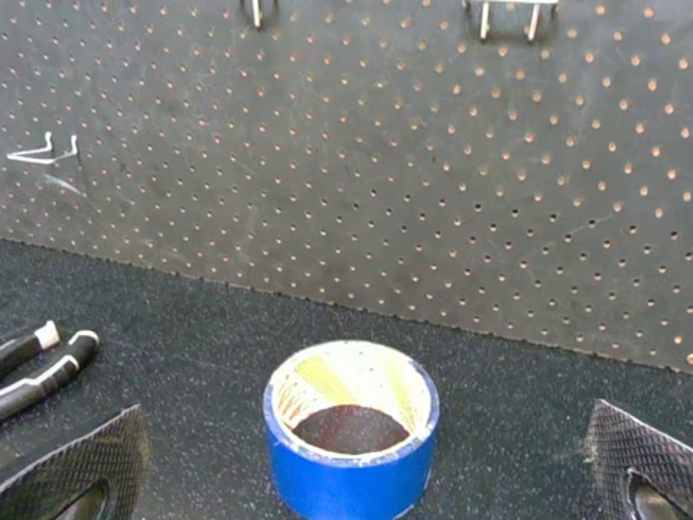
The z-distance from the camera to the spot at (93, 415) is 30.1 cm.
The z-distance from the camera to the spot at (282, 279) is 41.4 cm.
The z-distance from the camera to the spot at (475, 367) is 34.1 cm.
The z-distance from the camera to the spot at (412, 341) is 36.6 cm.
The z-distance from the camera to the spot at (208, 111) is 37.3 cm.
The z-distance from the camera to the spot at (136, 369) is 33.9 cm.
